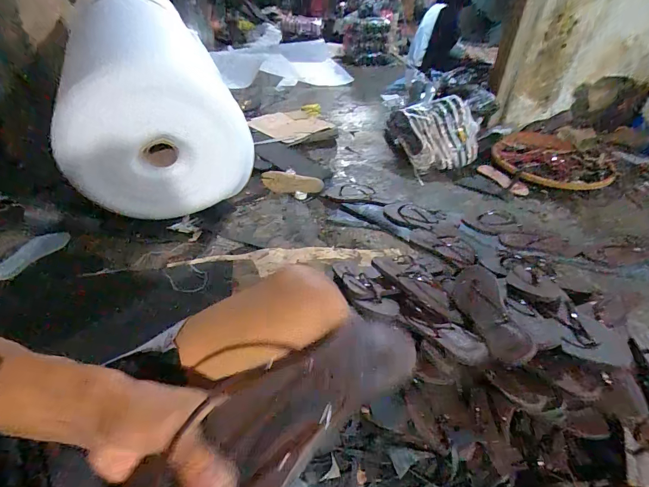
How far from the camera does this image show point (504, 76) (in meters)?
1.51

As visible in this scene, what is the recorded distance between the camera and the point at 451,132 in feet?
4.72

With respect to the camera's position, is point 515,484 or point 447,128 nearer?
point 515,484

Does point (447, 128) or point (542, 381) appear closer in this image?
point (542, 381)

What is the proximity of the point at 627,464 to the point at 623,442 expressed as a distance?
0.03 meters

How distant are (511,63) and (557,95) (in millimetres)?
328

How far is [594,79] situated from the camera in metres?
1.64

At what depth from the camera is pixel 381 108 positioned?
169.7 cm

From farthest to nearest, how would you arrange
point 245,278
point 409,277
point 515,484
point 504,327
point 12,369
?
point 245,278, point 409,277, point 504,327, point 515,484, point 12,369

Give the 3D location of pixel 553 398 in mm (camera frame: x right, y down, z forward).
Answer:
(378, 256, 576)

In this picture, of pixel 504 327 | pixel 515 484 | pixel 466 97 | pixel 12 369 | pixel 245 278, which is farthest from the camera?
pixel 466 97

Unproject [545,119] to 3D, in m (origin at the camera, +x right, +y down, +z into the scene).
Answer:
(1.066, -0.597, 1.683)

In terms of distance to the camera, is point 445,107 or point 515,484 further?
point 445,107

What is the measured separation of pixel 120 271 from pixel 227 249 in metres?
0.29

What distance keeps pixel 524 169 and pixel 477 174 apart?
0.19 meters

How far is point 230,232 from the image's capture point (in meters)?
1.12

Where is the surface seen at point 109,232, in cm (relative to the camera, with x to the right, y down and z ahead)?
(-62.1, -3.1, 100.7)

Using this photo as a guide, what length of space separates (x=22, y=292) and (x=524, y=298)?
1.16 meters

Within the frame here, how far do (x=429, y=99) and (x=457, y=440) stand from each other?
135.3cm

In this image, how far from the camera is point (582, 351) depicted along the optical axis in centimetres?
58.3

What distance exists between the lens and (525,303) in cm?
69.6

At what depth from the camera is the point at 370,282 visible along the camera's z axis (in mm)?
789

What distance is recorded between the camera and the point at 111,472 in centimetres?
26.0
